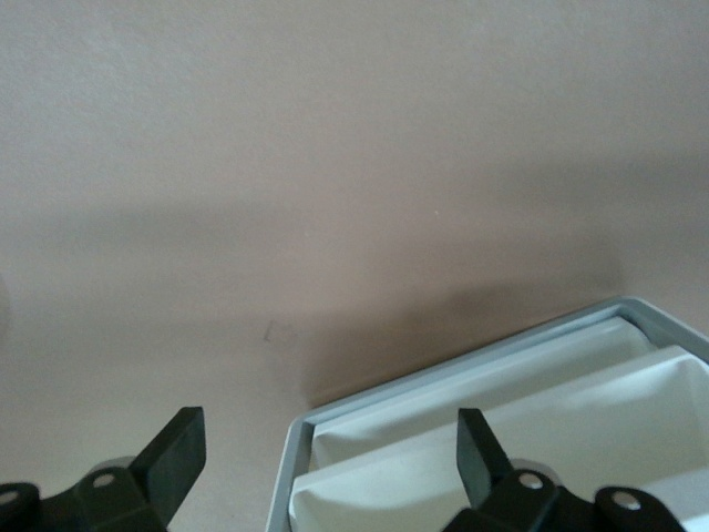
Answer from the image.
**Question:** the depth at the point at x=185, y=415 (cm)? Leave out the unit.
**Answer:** 14.2

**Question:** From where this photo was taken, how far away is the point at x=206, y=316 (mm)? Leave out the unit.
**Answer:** 335

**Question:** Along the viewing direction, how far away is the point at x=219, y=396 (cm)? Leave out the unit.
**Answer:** 36.0

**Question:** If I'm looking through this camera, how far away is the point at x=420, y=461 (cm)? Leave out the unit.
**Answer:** 26.4

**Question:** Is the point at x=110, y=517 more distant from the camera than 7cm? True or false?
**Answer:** true

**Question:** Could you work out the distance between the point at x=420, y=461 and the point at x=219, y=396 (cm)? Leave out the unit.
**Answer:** 18.2

